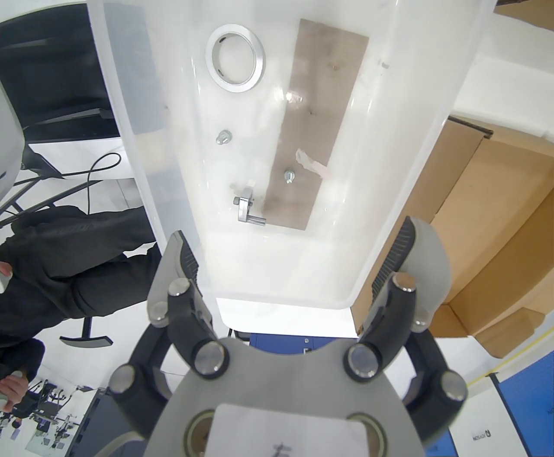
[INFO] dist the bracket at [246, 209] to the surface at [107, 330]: 114 inches.
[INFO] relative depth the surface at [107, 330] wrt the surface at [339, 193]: 72 inches.
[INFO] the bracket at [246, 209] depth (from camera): 10 inches.
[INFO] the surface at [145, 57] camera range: 7 inches.
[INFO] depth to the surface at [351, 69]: 7 inches.
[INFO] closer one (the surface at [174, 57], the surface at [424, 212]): The surface at [174, 57].
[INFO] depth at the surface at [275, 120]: 8 inches.
